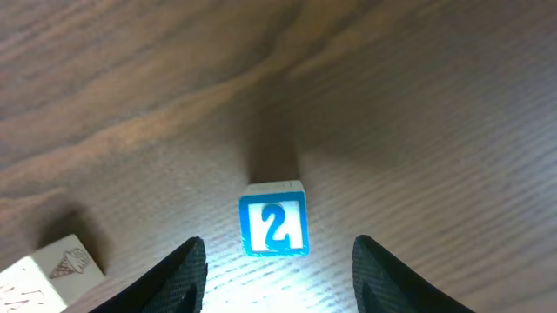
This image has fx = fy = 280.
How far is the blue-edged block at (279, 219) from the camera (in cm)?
12.1
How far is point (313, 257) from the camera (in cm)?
15.5
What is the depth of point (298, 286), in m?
0.16
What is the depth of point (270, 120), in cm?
15.2
